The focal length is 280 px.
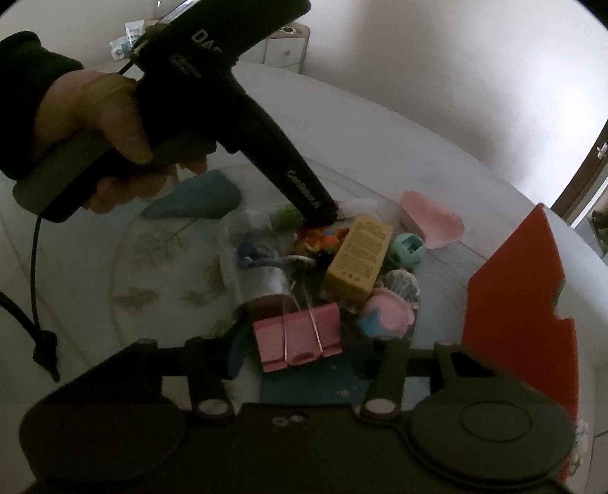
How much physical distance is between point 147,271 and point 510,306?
245 millimetres

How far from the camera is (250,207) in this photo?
222mm

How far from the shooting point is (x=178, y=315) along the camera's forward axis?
16.1 cm

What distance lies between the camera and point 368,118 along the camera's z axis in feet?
1.26

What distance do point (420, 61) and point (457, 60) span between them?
0.14 m

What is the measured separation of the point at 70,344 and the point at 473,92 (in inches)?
45.57

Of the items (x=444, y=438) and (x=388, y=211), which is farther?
(x=388, y=211)

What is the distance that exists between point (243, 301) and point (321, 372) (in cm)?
6.1

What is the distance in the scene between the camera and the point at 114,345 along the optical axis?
0.456 ft

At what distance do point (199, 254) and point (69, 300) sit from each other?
10.4 centimetres

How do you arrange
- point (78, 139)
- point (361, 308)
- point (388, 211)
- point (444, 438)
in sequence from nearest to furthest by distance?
point (444, 438)
point (78, 139)
point (361, 308)
point (388, 211)

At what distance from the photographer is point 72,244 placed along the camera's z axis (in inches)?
6.80

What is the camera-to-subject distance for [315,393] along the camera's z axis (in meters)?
0.15

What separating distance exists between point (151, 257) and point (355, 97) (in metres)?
0.44

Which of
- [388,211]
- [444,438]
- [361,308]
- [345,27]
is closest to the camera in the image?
[444,438]

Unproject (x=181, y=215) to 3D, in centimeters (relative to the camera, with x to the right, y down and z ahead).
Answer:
(-9.1, -3.5, 20.8)

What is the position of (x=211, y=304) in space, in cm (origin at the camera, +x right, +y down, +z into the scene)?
(-5.3, 2.8, 17.0)

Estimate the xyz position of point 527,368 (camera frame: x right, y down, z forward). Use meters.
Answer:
(0.119, 0.056, 0.100)

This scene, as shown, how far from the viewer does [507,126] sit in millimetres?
718

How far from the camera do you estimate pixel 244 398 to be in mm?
139

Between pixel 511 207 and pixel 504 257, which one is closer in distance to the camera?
pixel 504 257

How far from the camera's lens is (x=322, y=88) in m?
0.43
